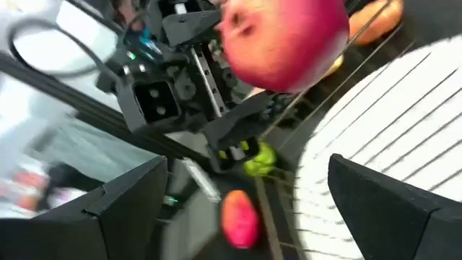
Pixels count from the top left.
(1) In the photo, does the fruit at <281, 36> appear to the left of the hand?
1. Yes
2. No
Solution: 2
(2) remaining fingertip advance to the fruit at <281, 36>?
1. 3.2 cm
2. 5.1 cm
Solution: 2
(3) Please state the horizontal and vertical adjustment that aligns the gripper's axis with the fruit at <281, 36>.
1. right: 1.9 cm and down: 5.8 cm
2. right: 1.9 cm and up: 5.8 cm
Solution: 2
